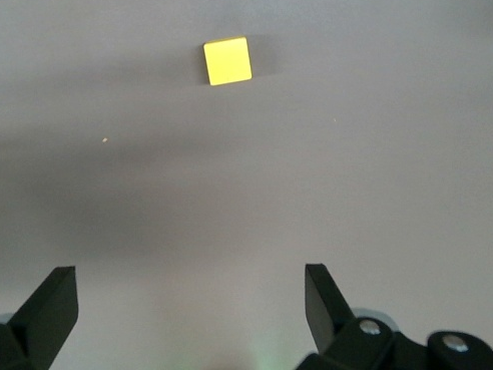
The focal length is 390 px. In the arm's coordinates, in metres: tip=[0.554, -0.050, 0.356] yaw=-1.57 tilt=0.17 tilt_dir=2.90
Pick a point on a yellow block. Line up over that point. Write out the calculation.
Yellow block: pixel (226, 54)
Spot straight below the gripper: (216, 100)
Error right in the picture ≈ 0.014 m
Error up in the picture ≈ 0.063 m
Picture right, in the arm's axes = (cos(yaw), sin(yaw)) = (cos(-1.57), sin(-1.57)) = (0.001, -1.000)
Picture up, in the arm's axes = (-sin(yaw), cos(yaw)) = (1.000, 0.001)
Move = error right × picture right + error up × picture up = 0.014 × (0.001, -1.000) + 0.063 × (1.000, 0.001) = (0.063, -0.014) m
New position = tip + move = (0.554, -0.050) + (0.063, -0.014) = (0.617, -0.064) m
Length of the move = √(0.063² + (-0.014)²) = 0.065 m
Lined up to begin with (within 0.02 m)? 0.065 ≥ 0.02, so no
